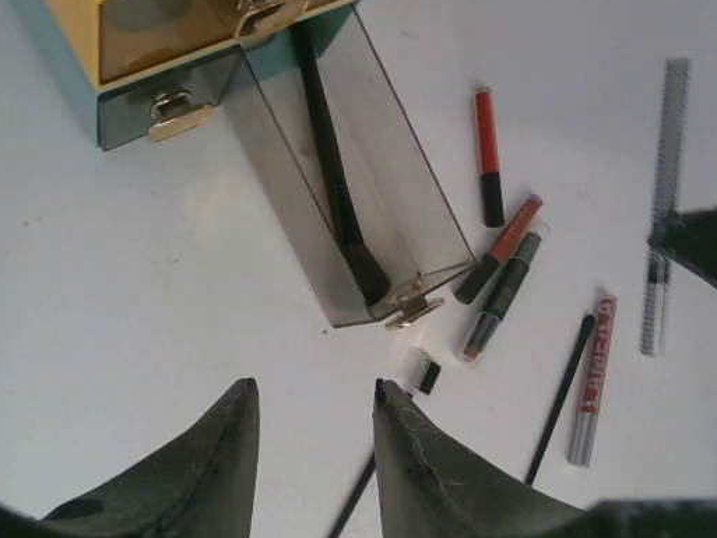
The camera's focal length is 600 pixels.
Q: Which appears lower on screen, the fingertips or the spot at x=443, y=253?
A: The fingertips are lower in the image.
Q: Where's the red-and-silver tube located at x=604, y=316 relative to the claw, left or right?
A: Should be right.
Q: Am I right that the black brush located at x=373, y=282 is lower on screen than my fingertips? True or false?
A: False.
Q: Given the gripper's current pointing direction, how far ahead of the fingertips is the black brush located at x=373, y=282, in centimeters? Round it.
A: Around 18 centimeters to go.
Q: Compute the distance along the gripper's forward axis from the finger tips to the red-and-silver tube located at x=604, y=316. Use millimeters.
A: About 209 millimeters.
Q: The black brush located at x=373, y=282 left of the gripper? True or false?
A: false
